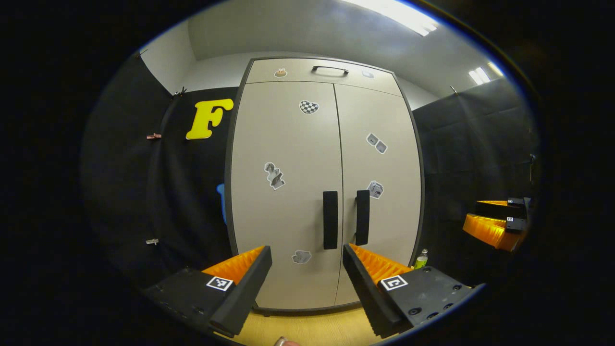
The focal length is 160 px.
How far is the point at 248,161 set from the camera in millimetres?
315

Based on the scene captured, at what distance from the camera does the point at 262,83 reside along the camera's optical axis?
1.098ft

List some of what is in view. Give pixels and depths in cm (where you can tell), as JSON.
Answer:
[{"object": "wooden floor", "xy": [307, 327]}, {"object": "dark handle", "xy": [329, 69], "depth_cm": 35.2}, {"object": "green bottle", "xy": [421, 259]}, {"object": "beige shoe cabinet", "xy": [307, 192], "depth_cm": 31.8}]

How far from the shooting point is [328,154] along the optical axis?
1.074 ft

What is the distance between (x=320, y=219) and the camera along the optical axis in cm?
31.4

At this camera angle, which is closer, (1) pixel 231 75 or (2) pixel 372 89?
(2) pixel 372 89

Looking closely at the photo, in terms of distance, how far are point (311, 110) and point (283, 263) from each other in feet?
1.349

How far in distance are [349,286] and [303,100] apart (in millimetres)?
563

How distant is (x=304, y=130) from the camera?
32.9 cm

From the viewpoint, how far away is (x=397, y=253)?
1.051 ft

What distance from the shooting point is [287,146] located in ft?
1.059

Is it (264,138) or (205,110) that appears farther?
(205,110)

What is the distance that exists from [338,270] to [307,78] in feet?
1.874

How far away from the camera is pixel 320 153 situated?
1.071ft

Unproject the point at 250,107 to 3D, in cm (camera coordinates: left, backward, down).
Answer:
(13.9, -32.6, -18.9)

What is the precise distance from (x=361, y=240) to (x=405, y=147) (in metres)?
0.289

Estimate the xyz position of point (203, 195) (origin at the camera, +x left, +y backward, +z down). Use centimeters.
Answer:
(58.0, -71.5, 12.5)

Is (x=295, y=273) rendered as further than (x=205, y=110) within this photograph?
No
